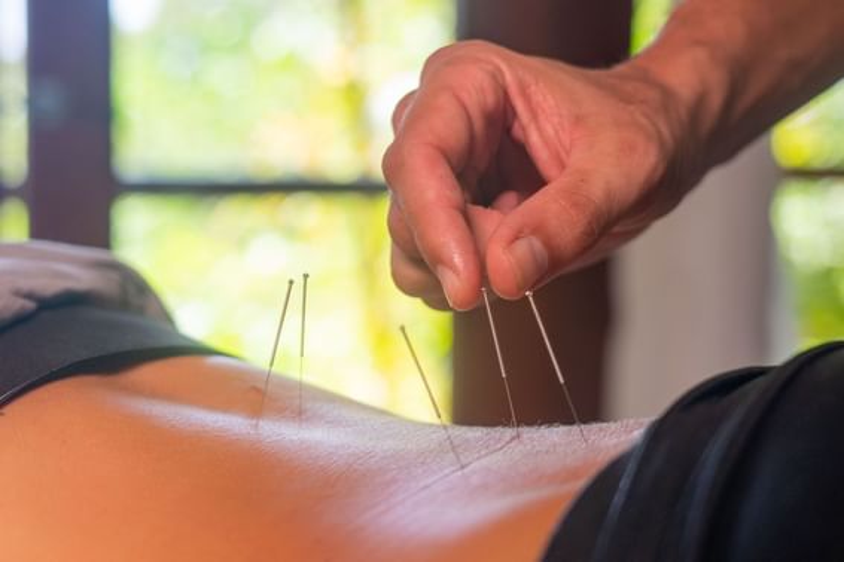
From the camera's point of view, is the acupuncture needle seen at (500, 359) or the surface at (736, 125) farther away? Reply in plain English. From the camera's viewpoint, the farther of the surface at (736, 125) and the acupuncture needle seen at (500, 359) is the surface at (736, 125).
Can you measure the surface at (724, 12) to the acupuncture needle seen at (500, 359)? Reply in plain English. In the real scene, the surface at (724, 12) and the acupuncture needle seen at (500, 359) are separated by 8.0 in, point to point.
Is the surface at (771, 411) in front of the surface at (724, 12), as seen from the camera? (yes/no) Yes.
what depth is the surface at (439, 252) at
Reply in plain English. The estimated depth of the surface at (439, 252) from the camera is 19.9 in.
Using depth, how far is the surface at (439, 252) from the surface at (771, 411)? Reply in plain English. A straight line from the surface at (439, 252) to the surface at (771, 411) would be 5.6 in long.
